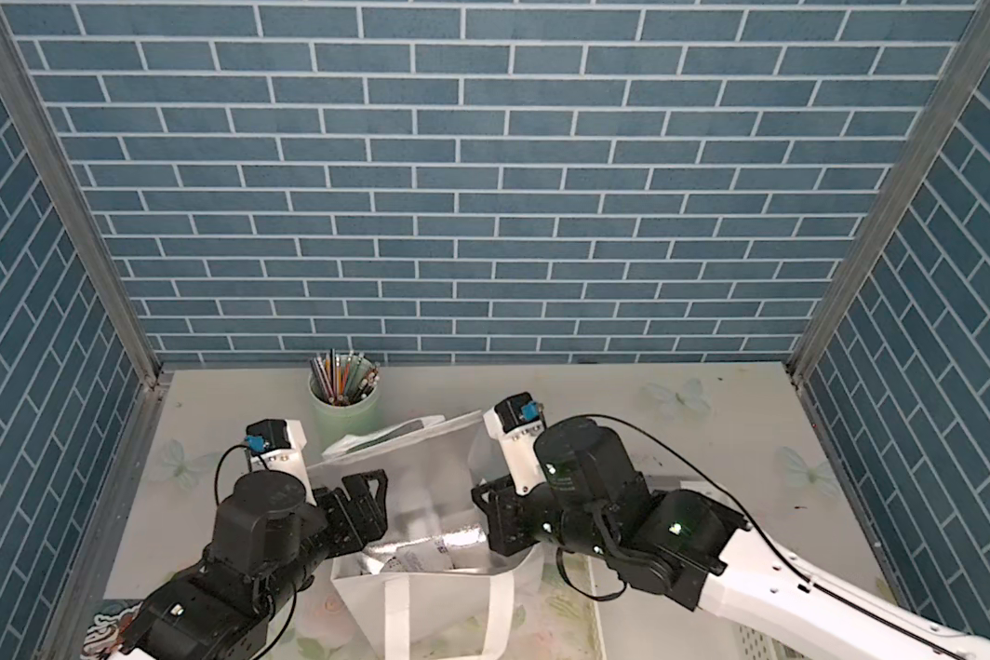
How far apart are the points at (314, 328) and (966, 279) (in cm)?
96.4
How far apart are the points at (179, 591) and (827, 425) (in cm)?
112.5
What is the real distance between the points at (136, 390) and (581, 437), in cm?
97.8
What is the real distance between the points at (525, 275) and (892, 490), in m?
0.649
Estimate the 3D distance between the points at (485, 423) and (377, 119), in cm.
49.6
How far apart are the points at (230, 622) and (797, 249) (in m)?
1.015
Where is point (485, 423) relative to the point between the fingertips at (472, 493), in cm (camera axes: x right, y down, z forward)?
1.1, -7.7, -6.9
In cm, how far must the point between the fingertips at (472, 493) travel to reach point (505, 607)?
12.5
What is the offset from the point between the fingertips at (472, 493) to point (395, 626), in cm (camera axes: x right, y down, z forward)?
-7.9, 12.8, -5.6
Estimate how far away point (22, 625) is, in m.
0.902
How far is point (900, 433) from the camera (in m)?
1.011
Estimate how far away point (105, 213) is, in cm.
103.6
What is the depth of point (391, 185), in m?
0.998
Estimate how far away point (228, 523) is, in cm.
51.7
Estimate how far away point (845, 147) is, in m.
0.966
